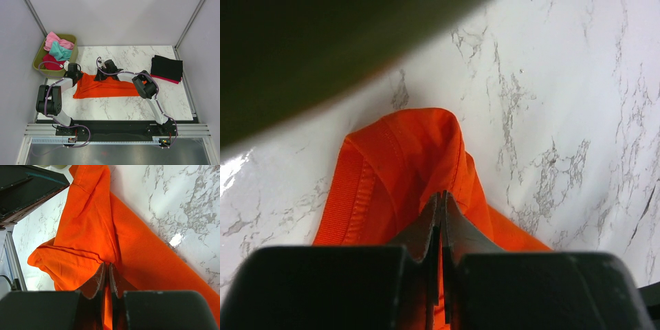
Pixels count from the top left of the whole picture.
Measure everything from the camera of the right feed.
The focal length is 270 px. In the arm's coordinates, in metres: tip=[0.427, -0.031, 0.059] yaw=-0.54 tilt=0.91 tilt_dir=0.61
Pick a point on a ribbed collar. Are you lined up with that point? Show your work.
Ribbed collar: at (347, 199)
Going straight down, the gripper lands at: (420, 192)
Error right in the image ≈ -0.044 m
Error up in the image ≈ -0.003 m
Image right, in the arm's axes = (cos(yaw), sin(yaw)) = (cos(-0.54), sin(-0.54)) = (0.858, -0.514)
Image up, in the arm's axes = (-sin(yaw), cos(yaw)) = (0.514, 0.858)
Move = error right × image right + error up × image up = -0.044 × (0.858, -0.514) + (-0.003) × (0.514, 0.858) = (-0.039, 0.020) m
Target = tip + move = (0.427, -0.031) + (-0.039, 0.020) = (0.388, -0.011) m
Length of the move = √((-0.039)² + 0.020²) = 0.044 m
Lined up (within 0.02 m)? 0.044 ≥ 0.02, so no
